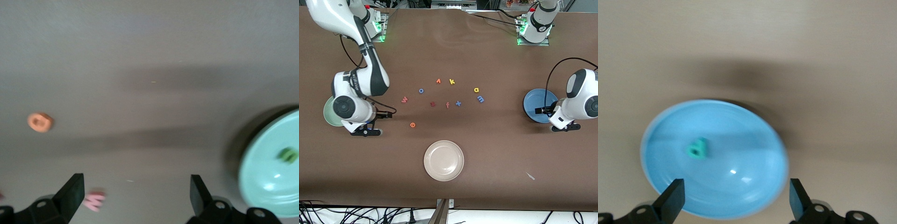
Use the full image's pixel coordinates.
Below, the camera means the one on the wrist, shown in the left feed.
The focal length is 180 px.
Operator: How big is the sideways gap from the hand to the green plate near (266, 186), and which way?
(a) 209 mm to the right
(b) 209 mm to the left
Robot: a
Operator: What's the remaining forward stroke to the green plate near (266, 186)?
(a) 130 mm
(b) 66 mm
Robot: a
Operator: In the picture from the camera on the wrist, what's the up/down difference between the green plate near (266, 186) and the gripper's direction line?
(a) 81 mm up
(b) 81 mm down
Robot: b
